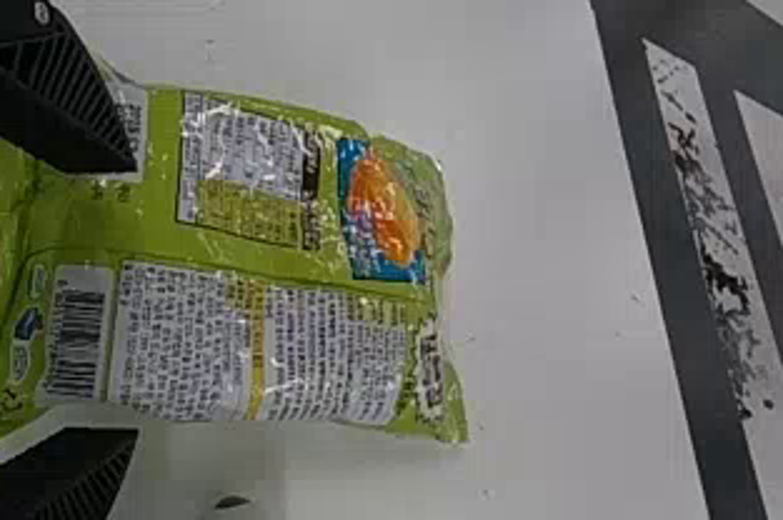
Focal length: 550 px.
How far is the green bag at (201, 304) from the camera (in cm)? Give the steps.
Real span ≈ 13.1 cm
Edge pixels: (198, 94), (203, 419)
Apparent span = √((203 - 198)² + (419 - 94)²) = 325 px
Depth = focal length · real span / apparent span = 550 · 13.1 / 325 = 22.2 cm
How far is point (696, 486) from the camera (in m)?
0.40
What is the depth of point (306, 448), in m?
0.27
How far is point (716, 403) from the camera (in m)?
1.81
